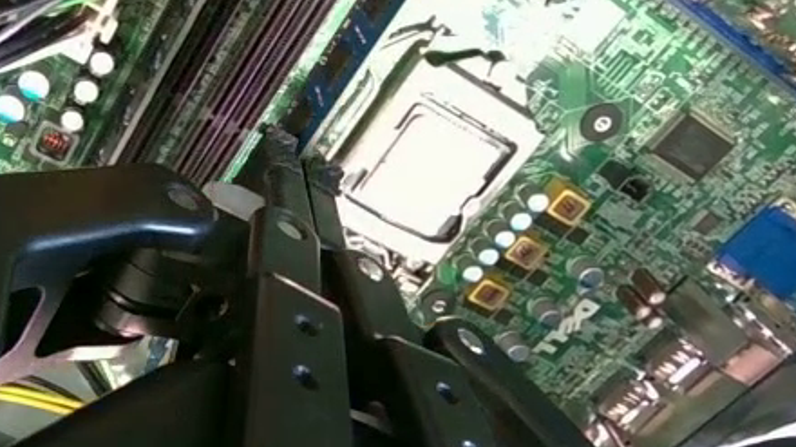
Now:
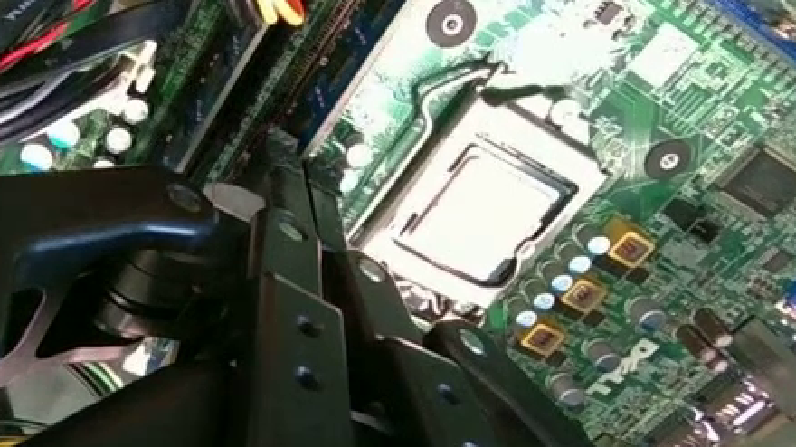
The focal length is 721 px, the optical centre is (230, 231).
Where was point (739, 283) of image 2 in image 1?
[672, 244]
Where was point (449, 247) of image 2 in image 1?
[398, 202]
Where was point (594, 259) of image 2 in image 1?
[535, 218]
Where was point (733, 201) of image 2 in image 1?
[663, 164]
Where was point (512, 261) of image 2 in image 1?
[458, 218]
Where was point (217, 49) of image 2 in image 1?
[178, 7]
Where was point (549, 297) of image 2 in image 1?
[493, 253]
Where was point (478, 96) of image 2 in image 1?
[422, 57]
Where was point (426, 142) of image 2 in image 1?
[374, 100]
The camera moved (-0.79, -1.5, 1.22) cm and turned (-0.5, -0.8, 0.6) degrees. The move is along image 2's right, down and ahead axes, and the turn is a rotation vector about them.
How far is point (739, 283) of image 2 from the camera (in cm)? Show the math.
Match in image 1: (672, 244)
Lens distortion: small
With the camera's turn undone = (672, 244) rotated by (0.5, 0.8, -0.6) degrees = (686, 233)
Disparity in x = 686 − 739 = -53 px
Pixels from centre = 686 − 230 = 456 px
Depth = (focal length × move right − pixels from centre × move ahead) / disparity = (721 × (-0.79) − 456 × 1.22) / (-53) = (-569.59 − 556.32) / (-53) = -1125.91 / (-53) = 21.2 cm
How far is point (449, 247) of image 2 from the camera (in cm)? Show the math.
Match in image 1: (398, 202)
Lens distortion: small
With the camera's turn undone = (398, 202) rotated by (0.5, 0.8, -0.6) degrees = (408, 194)
Disparity in y = 194 − 247 = -53 px
Pixels from centre = 194 − 231 = -37 px
Depth = (focal length × move down − pixels from centre × move ahead) / disparity = (721 × (-1.5) − (-37) × 1.22) / (-53) = (-1081.5 − (-45.14)) / (-53) = -1036.36 / (-53) = 19.6 cm
